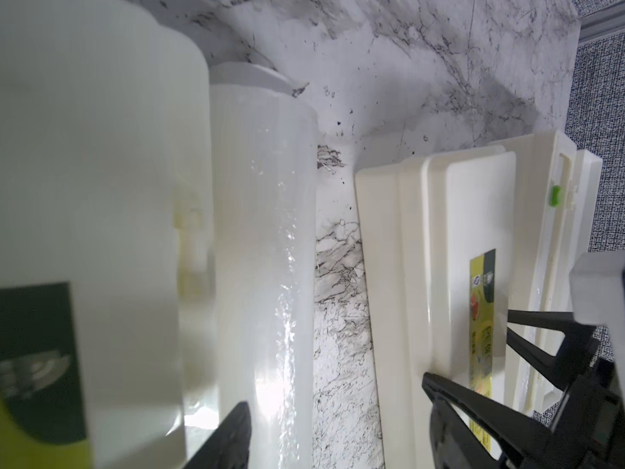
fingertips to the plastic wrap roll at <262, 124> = 0.109 metres.
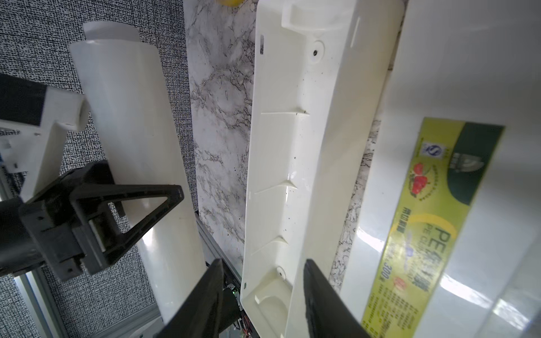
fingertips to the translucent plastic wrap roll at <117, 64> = 0.189 metres.
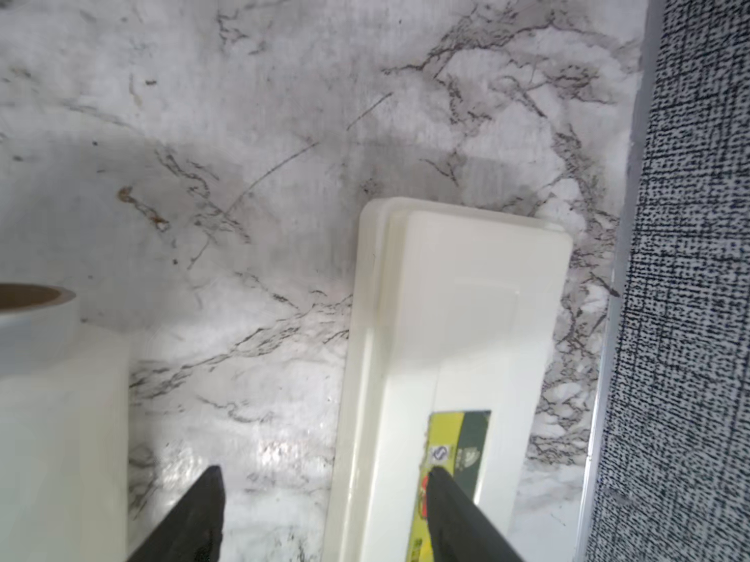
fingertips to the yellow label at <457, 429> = 0.068 metres.
